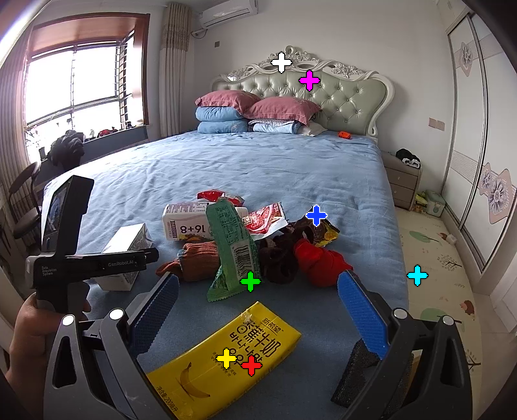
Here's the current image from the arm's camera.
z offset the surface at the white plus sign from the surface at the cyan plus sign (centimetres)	85
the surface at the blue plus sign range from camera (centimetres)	31
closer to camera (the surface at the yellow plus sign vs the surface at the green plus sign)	surface at the yellow plus sign
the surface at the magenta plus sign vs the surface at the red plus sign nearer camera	surface at the red plus sign
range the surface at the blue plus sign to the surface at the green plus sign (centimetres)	16
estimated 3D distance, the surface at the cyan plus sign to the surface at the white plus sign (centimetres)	227
